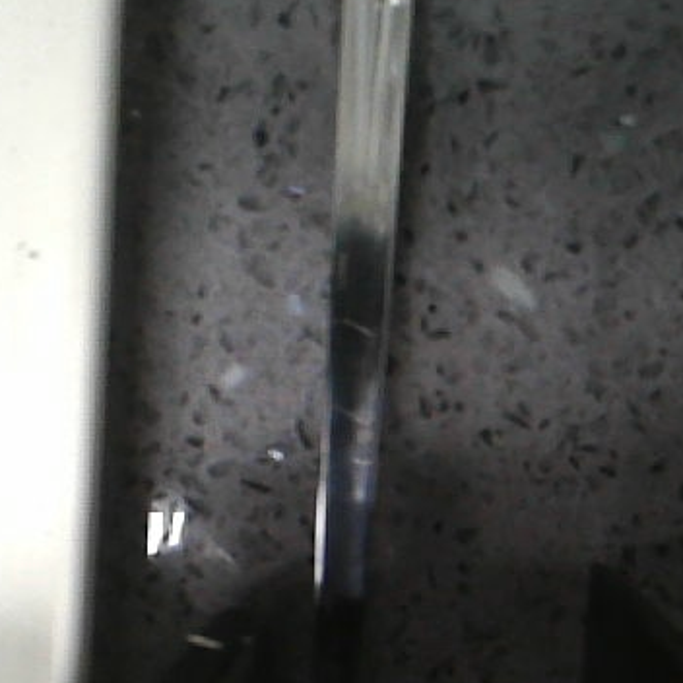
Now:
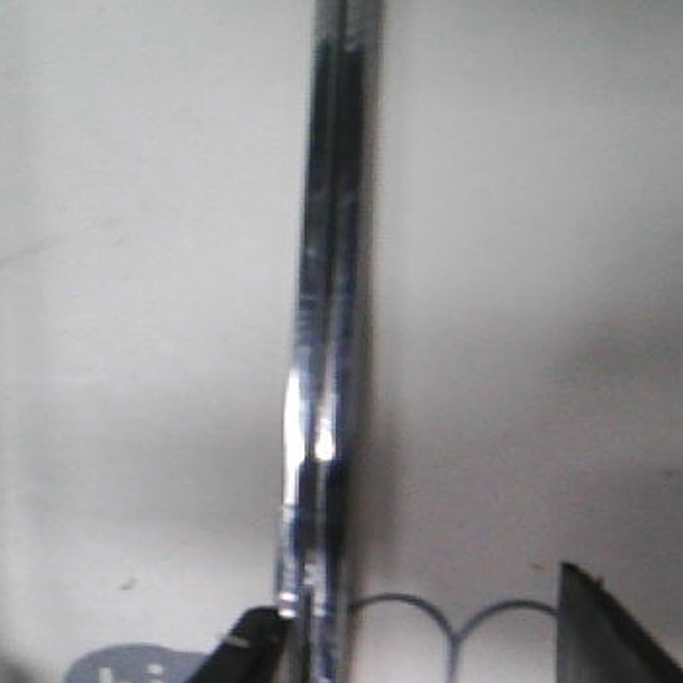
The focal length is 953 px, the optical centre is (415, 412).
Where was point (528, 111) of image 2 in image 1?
out of view
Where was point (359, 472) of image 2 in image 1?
out of view
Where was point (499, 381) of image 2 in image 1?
out of view
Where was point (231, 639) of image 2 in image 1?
on the gripper
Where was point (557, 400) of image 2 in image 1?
out of view
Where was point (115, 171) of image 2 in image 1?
out of view
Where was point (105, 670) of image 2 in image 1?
out of view
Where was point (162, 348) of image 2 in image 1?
out of view
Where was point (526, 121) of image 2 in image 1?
out of view
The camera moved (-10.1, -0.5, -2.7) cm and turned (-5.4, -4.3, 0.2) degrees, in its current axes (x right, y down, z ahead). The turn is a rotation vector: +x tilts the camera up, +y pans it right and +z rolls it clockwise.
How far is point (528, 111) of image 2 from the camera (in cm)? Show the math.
Match in image 1: out of view, so can't triangulate
Estimated depth ≈ 14.4 cm
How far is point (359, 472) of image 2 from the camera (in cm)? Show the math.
Match in image 1: out of view, so can't triangulate
Estimated depth ≈ 15.6 cm
